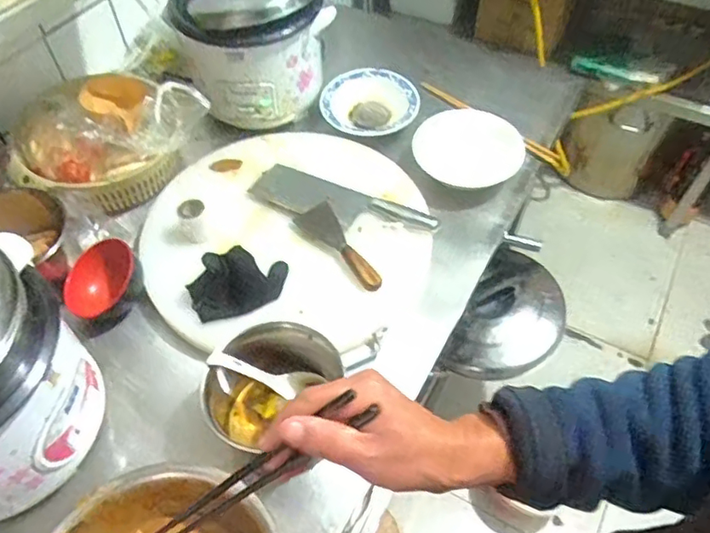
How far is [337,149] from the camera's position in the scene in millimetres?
942

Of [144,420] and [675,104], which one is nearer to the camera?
[144,420]

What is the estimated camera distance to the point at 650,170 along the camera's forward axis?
77.48 inches

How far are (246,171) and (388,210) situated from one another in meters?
0.242

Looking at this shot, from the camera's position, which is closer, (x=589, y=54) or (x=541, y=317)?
(x=541, y=317)

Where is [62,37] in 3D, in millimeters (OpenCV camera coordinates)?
(-483, -378, 947)

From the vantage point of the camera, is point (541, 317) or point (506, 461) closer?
point (506, 461)

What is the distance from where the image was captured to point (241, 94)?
916 mm

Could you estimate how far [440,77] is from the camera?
1112mm

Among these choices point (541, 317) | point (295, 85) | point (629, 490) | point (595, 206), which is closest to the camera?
point (629, 490)

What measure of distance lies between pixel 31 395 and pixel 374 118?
2.204 feet

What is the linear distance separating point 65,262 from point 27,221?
0.073 meters

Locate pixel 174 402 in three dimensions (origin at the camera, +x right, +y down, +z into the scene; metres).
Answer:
(-0.244, 0.184, 0.778)

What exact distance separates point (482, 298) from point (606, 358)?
2.281 feet

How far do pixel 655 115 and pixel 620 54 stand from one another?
0.246 meters

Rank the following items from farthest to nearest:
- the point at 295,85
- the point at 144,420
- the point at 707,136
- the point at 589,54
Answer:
1. the point at 707,136
2. the point at 589,54
3. the point at 295,85
4. the point at 144,420

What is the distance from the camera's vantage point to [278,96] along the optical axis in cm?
93.8

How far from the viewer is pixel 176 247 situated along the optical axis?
0.820 meters

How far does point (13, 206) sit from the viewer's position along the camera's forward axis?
74.9cm

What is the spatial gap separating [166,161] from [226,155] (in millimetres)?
99

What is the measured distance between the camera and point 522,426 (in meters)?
0.410

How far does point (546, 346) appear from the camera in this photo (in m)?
1.168

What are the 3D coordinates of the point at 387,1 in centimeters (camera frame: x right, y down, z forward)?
(9.2, -74.5, 160.9)
